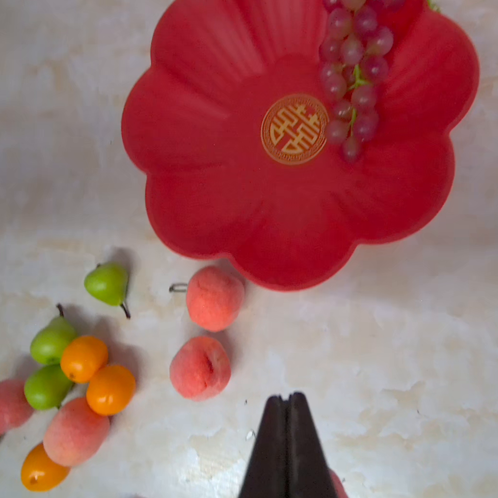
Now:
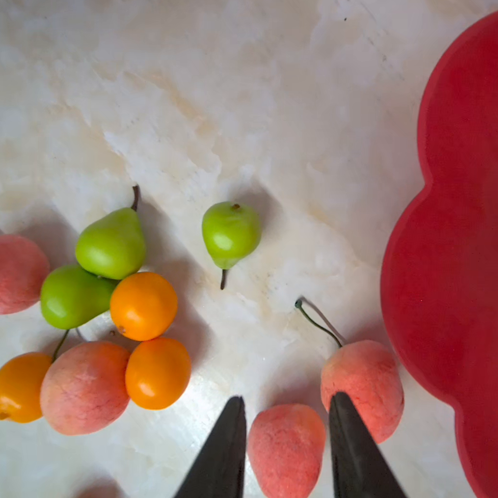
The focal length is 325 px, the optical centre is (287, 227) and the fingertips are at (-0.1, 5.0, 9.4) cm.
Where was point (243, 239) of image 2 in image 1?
[106, 275]
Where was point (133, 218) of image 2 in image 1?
[59, 318]
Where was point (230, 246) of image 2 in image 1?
[105, 286]
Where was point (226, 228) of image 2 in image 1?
[96, 278]
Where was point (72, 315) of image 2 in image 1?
[45, 392]
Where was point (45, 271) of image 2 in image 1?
[24, 383]
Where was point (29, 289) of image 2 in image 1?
[19, 398]
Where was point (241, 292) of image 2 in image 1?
[140, 311]
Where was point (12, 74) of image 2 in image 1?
out of view
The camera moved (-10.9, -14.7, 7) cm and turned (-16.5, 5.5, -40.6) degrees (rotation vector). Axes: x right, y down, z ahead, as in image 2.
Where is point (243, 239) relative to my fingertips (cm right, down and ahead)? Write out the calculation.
Same point in image 1: (106, 275)
Lens distortion: small
With the camera's turn undone = (106, 275) rotated by (16.5, -5.5, 40.6) degrees = (101, 31)
Parallax in y = 31 - 239 = -208 px
Pixels from centre = 31 - 227 = -196 px
Depth = (focal length × move down - pixels from centre × move ahead) / parallax = (325 × (-14.7) - (-196) × 7) / (-208) = (-4777.5 - (-1372)) / (-208) = -3405.5 / (-208) = 16.4 cm
Right of the camera = (x - centre x) × depth / focal length = (243 - 287) × 16.4 / 325 = -2.2 cm
Down from the camera = (y - centre y) × depth / focal length = (239 - 227) × 16.4 / 325 = 0.6 cm
From the fingertips = (right, down, depth) - fingertips = (-2.2, 0.6, 16.4) - (-0.1, 5.0, 9.4) = (-2.1, -4.4, 7.0) cm
If I closed now, would that point be between the fingertips? no
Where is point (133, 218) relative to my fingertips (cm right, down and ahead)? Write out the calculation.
Same point in image 1: (59, 318)
Lens distortion: small
With the camera's turn undone = (59, 318) rotated by (16.5, -5.5, 40.6) degrees = (30, 33)
Parallax in y = 33 - 218 = -185 px
Pixels from centre = 33 - 227 = -194 px
Depth = (focal length × move down - pixels from centre × move ahead) / parallax = (325 × (-14.7) - (-194) × 7) / (-185) = (-4777.5 - (-1358)) / (-185) = -3419.5 / (-185) = 18.5 cm
Right of the camera = (x - centre x) × depth / focal length = (133 - 287) × 18.5 / 325 = -8.8 cm
Down from the camera = (y - centre y) × depth / focal length = (218 - 227) × 18.5 / 325 = -0.5 cm
From the fingertips = (right, down, depth) - fingertips = (-8.8, -0.5, 18.5) - (-0.1, 5.0, 9.4) = (-8.7, -5.5, 9.1) cm
If I closed now, would that point be between the fingertips? no
